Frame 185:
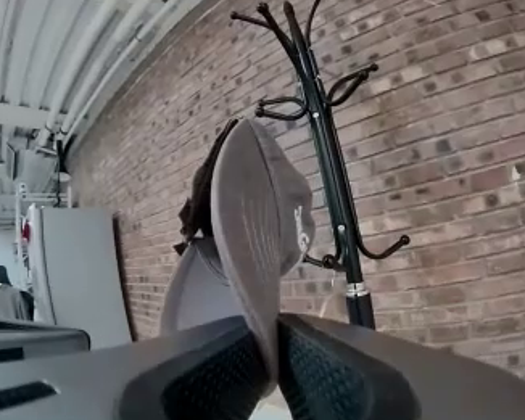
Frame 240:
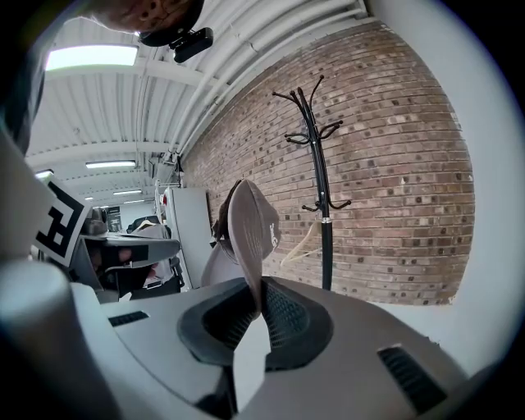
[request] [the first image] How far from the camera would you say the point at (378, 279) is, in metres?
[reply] Relative to the camera, the point at (378, 279) sits at a depth of 0.7 meters.
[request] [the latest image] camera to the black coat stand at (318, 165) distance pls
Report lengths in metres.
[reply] Along the camera's viewing axis, the black coat stand at (318, 165) is 0.5 meters out.
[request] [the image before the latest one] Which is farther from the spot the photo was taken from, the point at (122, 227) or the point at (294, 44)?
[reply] Between the point at (122, 227) and the point at (294, 44), the greater distance from the camera belongs to the point at (122, 227).
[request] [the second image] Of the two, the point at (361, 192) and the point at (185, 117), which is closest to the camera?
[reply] Between the point at (361, 192) and the point at (185, 117), the one that comes first in depth is the point at (361, 192).
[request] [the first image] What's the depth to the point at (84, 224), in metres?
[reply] The depth of the point at (84, 224) is 1.5 meters.
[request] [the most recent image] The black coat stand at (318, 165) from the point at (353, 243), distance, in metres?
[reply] The black coat stand at (318, 165) and the point at (353, 243) are 0.6 meters apart.
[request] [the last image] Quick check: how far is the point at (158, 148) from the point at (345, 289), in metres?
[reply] Straight-line distance, the point at (158, 148) to the point at (345, 289): 4.0 meters.
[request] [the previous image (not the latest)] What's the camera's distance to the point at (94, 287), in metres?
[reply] The z-distance from the camera to the point at (94, 287) is 1.5 meters.
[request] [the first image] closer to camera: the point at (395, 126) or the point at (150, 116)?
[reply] Of the point at (395, 126) and the point at (150, 116), the lower depth value goes to the point at (395, 126).
